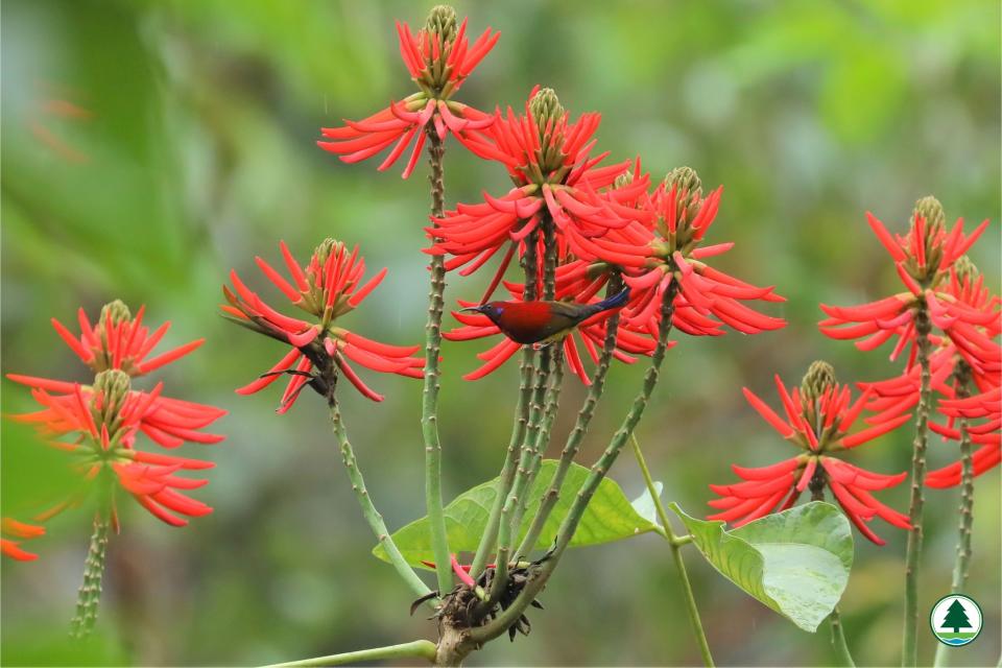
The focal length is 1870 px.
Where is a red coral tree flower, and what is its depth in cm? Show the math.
Position in the image: (538, 191)
Endpoints: (446, 264), (600, 118)
Apparent size = √((600 - 446)² + (264 - 118)²) = 212 px
True size ≈ 14.3 cm
Distance from the camera = focal length × true size / apparent size = 1870 × 14.3 / 212 = 126.1 cm
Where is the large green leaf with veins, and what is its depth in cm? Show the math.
Position in the image: (481, 499)
Endpoints: (373, 549), (650, 503)
Apparent size = √((650 - 373)² + (549 - 503)²) = 281 px
True size ≈ 20.8 cm
Distance from the camera = focal length × true size / apparent size = 1870 × 20.8 / 281 = 138.4 cm
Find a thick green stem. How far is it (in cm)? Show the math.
Position in the image: (433, 382)
Endpoints: (430, 125), (439, 592)
Apparent size = √((439 - 430)² + (592 - 125)²) = 467 px
True size ≈ 32.0 cm
Distance from the camera = focal length × true size / apparent size = 1870 × 32.0 / 467 = 128.1 cm
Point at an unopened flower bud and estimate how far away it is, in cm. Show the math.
Position in the image: (926, 240)
Endpoints: (923, 284), (930, 195)
Apparent size = √((930 - 923)² + (284 - 195)²) = 89 px
True size ≈ 6.8 cm
Distance from the camera = focal length × true size / apparent size = 1870 × 6.8 / 89 = 142.9 cm
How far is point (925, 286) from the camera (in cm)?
142.5
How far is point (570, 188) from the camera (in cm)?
125.5
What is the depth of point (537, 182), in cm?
126.2
